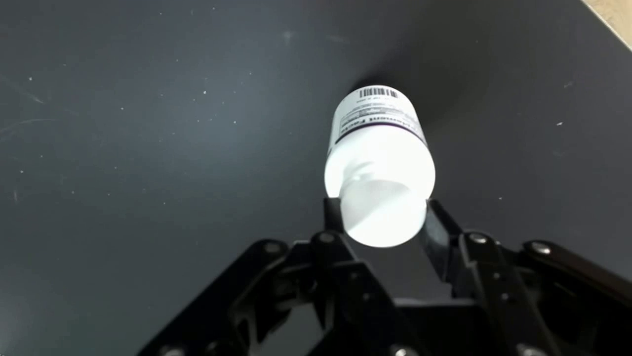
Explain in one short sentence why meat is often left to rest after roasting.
Resting helps the meat hold on to its juices when it is cut.

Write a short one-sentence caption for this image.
A black gripper reaches for a white bottle on a dark surface.

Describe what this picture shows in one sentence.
A black robotic gripper is positioned around a white bottle with a printed label, on a dark, speckled surface.

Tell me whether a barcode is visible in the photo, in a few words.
Yes, there is a barcode.

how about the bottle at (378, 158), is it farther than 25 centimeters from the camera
No

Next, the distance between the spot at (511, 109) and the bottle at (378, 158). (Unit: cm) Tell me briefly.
~14.1 centimeters

